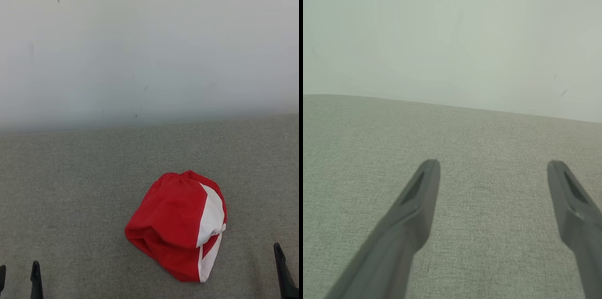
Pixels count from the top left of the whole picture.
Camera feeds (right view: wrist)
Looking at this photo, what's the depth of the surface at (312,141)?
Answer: I'd estimate 351 mm.
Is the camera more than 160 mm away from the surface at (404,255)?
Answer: no
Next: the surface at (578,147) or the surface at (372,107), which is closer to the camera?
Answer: The surface at (578,147), I think.
